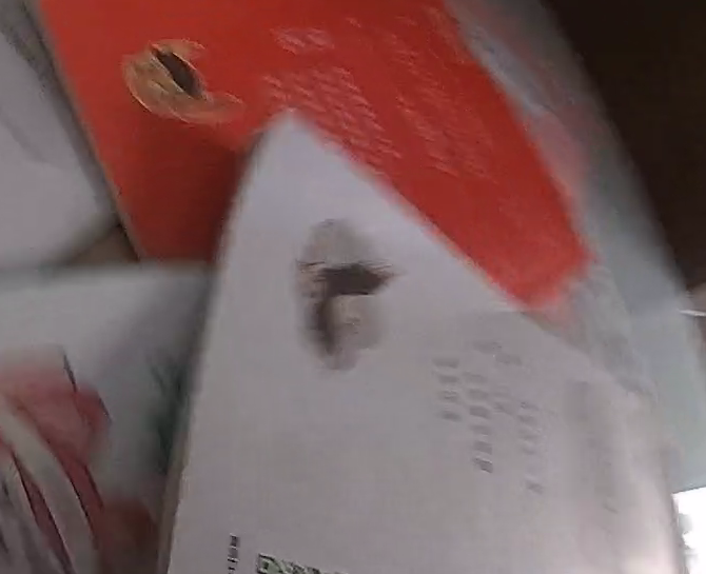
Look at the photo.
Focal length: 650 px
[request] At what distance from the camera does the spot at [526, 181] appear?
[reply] 0.309 m
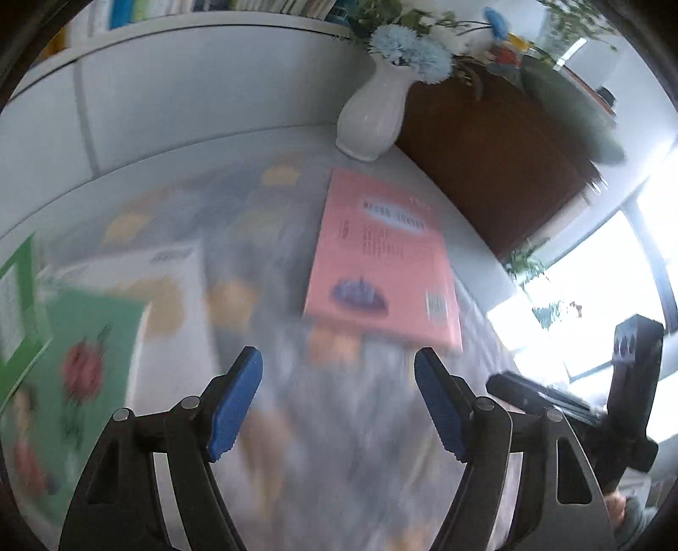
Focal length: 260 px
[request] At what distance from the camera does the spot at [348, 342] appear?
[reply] 0.201 m
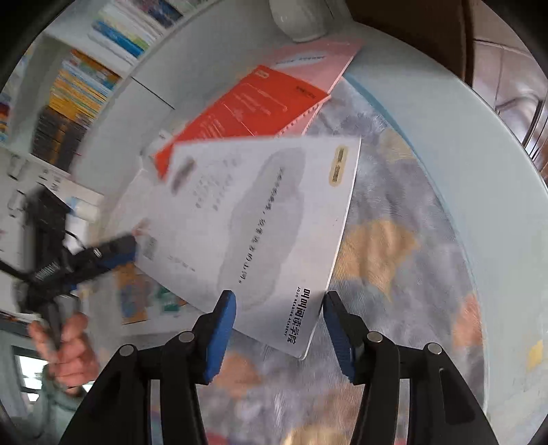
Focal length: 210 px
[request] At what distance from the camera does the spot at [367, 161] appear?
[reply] 0.140 m
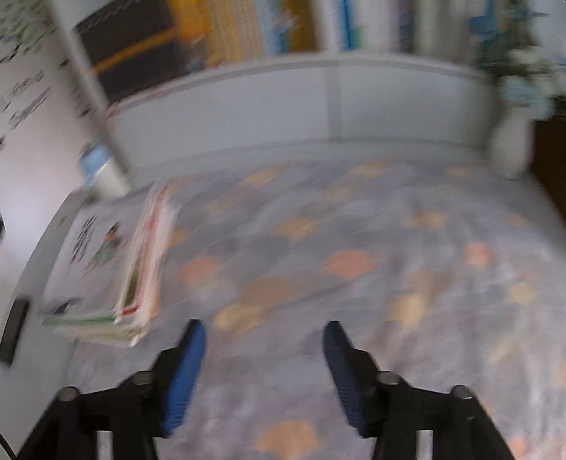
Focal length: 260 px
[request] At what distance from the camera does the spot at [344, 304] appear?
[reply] 0.274 m
